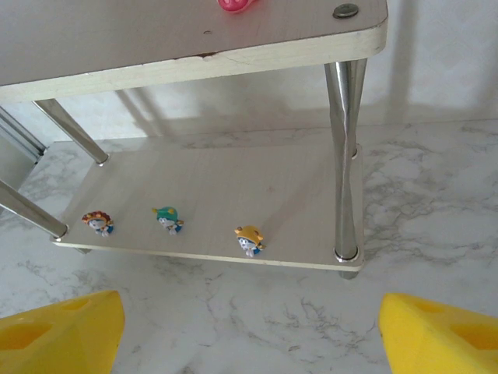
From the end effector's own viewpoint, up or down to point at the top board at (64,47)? up
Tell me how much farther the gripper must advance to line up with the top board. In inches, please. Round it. 7
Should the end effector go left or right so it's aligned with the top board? left
